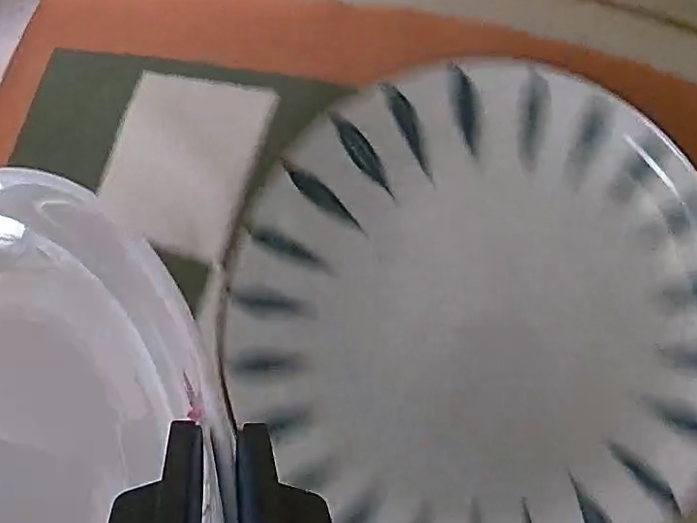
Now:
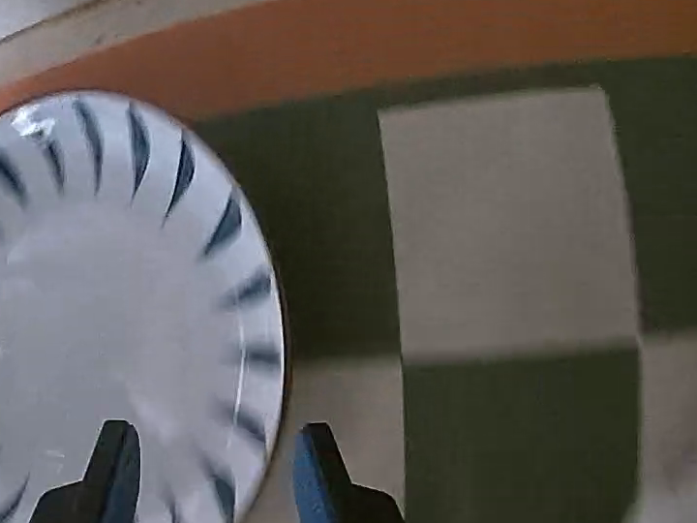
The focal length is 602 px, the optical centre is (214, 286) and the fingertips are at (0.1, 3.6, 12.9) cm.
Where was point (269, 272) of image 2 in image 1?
out of view
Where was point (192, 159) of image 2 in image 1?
[693, 211]
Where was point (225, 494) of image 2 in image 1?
out of view
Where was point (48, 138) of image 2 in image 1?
[538, 111]
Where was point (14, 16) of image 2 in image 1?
out of view
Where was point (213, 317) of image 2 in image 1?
[641, 361]
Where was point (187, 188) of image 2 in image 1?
[673, 233]
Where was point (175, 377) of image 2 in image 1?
[568, 400]
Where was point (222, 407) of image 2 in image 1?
[613, 449]
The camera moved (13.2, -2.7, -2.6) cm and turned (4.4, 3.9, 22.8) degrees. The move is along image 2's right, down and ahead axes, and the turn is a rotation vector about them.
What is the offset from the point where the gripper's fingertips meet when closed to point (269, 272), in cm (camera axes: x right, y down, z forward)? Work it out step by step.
In image 1: out of view, so can't triangulate
Depth by eye ≈ 17.3 cm
Right of the camera = (x − centre x) × depth ÷ focal length = (269 − 214) × 17.3 ÷ 602 = 1.6 cm
Down from the camera = (y − centre y) × depth ÷ focal length = (272 − 286) × 17.3 ÷ 602 = -0.4 cm
Offset = (right, down, depth) − fingertips = (1.6, -0.4, 17.3) − (0.1, 3.6, 12.9) = (1.5, -4.0, 4.4) cm
Between the fingers? no
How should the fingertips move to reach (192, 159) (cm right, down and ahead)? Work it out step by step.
In image 1: (693, 211)
Lens distortion: too large to triangulate
Depth by eye ≈ 18.8 cm
Right of the camera = (x − centre x) × depth ÷ focal length = (192 − 214) × 18.8 ÷ 602 = -0.7 cm
Down from the camera = (y − centre y) × depth ÷ focal length = (159 − 286) × 18.8 ÷ 602 = -4.0 cm
Offset = (right, down, depth) − fingertips = (-0.7, -4.0, 18.8) − (0.1, 3.6, 12.9) = (-0.8, -7.6, 5.9) cm
Between the fingers? no
